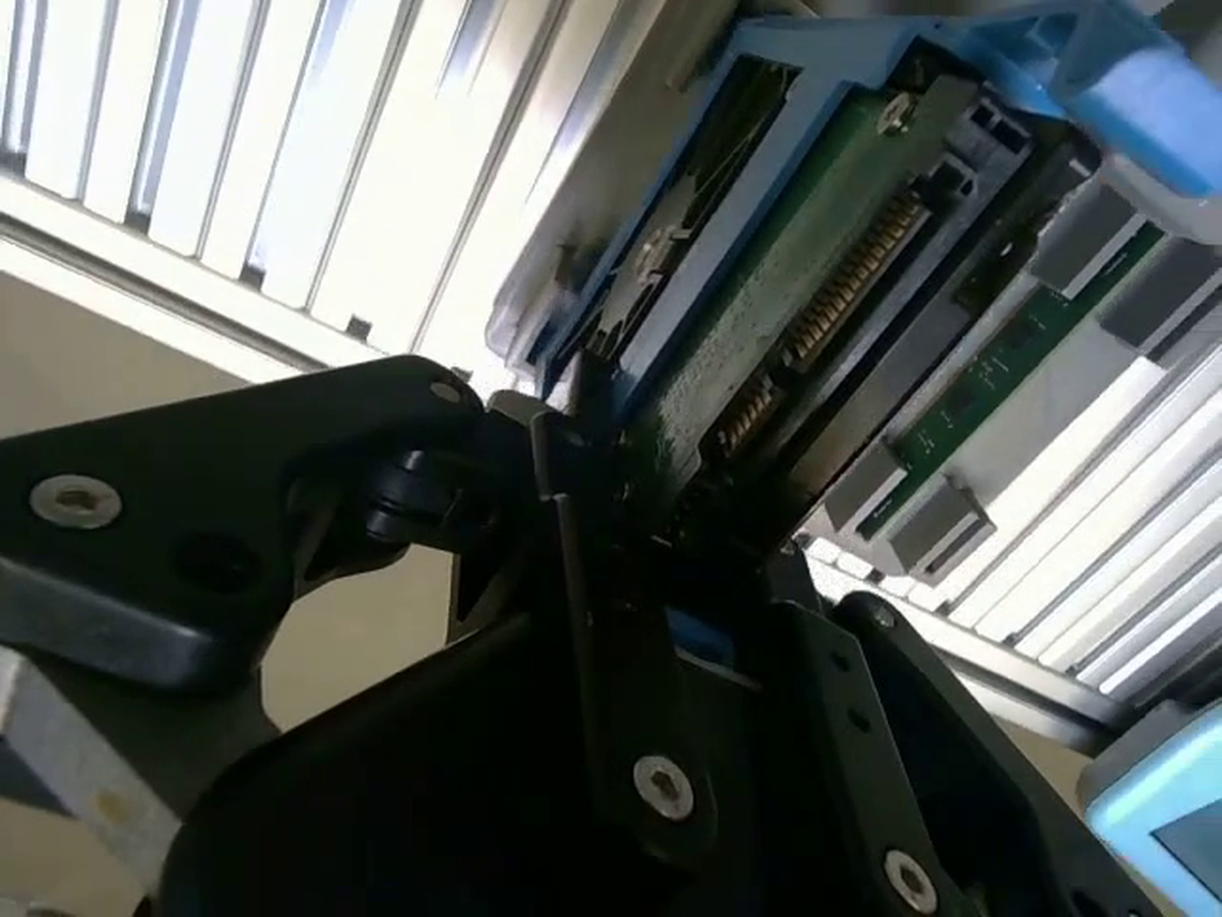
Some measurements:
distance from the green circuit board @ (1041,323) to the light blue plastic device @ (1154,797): 0.238 meters.
